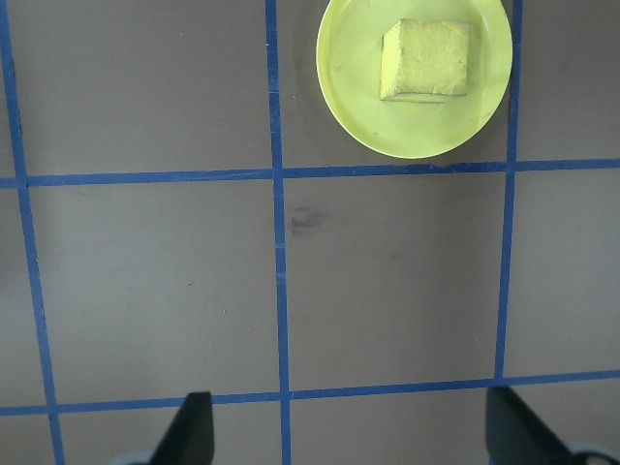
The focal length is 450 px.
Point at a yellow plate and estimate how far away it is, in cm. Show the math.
Location: (403, 130)
Edges: (319, 79), (508, 79)
Apparent size = 508 - 319 = 189 px
True size ~ 17.9 cm
Distance from the camera = focal length * true size / apparent size = 450 * 17.9 / 189 = 42.6 cm
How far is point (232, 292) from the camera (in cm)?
45.9
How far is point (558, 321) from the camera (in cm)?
49.2
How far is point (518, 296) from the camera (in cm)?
48.3
